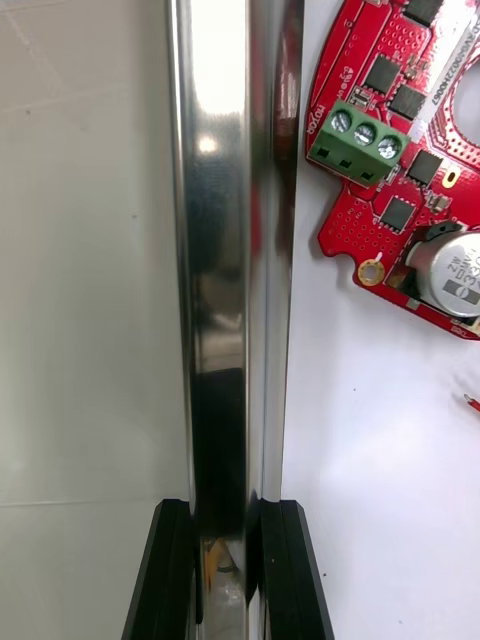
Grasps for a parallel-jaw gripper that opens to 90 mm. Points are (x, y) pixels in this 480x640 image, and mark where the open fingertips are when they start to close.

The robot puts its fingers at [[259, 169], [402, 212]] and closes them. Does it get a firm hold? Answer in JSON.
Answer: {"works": false, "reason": "slips"}

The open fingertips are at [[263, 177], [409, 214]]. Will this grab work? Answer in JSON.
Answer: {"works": false, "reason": "slips"}

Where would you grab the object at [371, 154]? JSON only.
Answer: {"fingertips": [[286, 112], [414, 184]]}

